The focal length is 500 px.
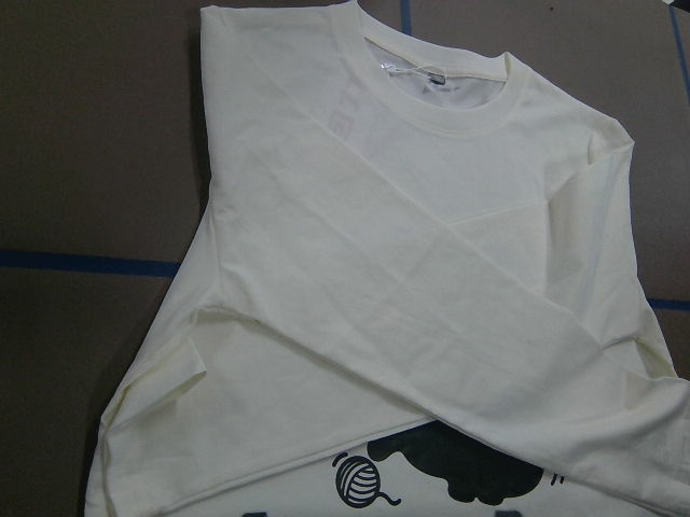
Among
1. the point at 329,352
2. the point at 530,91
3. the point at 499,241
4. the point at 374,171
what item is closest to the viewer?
the point at 329,352

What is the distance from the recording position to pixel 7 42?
1.036ft

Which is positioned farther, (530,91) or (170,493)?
(530,91)

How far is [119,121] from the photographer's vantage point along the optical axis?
330 mm

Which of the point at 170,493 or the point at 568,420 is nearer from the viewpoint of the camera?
the point at 170,493

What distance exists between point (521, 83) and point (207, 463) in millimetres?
438

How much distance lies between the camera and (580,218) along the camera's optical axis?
0.44 m

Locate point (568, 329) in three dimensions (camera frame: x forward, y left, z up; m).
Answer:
(0.426, -0.189, -0.057)

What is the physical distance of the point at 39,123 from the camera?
0.31 m

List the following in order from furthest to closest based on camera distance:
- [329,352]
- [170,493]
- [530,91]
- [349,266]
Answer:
[530,91], [349,266], [329,352], [170,493]

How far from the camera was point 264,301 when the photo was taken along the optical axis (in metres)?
0.34

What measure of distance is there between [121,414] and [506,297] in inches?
11.62

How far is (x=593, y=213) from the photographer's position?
1.483ft

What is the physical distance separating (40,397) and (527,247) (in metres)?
0.38

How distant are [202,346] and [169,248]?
0.217 ft

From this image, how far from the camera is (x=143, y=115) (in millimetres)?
337

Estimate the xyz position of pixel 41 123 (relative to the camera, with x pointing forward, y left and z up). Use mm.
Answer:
(311, 189, 86)

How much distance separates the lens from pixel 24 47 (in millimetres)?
319

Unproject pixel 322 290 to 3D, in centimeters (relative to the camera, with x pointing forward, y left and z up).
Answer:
(35.4, 1.6, -2.0)

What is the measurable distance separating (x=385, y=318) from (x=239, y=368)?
0.363 feet

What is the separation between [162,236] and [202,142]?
0.244 ft

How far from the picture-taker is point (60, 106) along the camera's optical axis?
31.9 cm

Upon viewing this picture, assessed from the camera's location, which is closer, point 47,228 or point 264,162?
point 47,228
